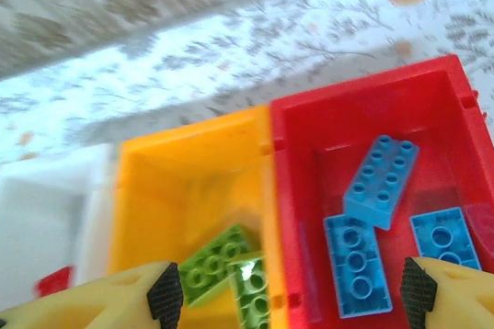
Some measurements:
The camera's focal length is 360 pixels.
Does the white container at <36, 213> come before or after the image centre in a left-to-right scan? before
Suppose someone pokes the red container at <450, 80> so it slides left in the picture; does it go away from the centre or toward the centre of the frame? toward the centre
